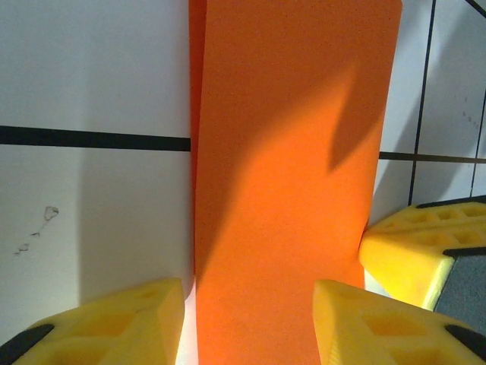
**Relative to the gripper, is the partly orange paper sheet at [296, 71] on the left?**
no

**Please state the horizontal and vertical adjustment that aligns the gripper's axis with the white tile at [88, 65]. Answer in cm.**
left 3.9 cm, then up 6.6 cm

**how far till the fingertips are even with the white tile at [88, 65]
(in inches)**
approx. 0.3 in

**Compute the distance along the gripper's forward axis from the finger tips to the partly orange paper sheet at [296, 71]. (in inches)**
approx. 1.7 in

